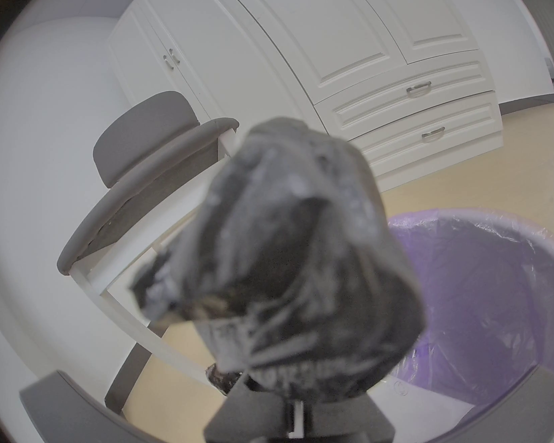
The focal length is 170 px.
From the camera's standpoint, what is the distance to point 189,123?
520mm

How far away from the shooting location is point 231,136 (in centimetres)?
24.6

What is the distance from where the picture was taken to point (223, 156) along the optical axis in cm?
26.4

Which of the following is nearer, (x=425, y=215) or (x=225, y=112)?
(x=425, y=215)

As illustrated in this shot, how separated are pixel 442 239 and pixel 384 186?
664mm

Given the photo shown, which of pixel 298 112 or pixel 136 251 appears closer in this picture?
pixel 136 251

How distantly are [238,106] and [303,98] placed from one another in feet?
0.882

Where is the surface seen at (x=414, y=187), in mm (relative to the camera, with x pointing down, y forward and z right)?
(-144, 564, 540)

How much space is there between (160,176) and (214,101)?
655mm

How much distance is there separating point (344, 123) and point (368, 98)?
0.434 ft

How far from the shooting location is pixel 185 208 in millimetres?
238

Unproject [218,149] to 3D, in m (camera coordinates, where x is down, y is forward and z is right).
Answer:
(-0.109, 0.251, -0.090)

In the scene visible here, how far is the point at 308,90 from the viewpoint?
56.2 cm

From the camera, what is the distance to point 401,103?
18.72 inches

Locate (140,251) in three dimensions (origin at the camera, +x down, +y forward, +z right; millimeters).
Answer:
(40, 220, -203)

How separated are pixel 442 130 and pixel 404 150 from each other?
0.627ft

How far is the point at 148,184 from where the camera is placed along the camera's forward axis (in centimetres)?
20.1

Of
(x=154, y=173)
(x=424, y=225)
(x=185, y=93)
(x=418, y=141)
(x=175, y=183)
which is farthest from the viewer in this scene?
(x=185, y=93)

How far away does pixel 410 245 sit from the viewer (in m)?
0.134

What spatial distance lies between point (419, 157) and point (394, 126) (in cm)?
16.8

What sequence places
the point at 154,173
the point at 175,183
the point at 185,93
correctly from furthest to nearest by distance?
the point at 185,93, the point at 175,183, the point at 154,173

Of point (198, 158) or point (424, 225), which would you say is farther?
point (198, 158)

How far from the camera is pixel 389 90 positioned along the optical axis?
1.540 ft
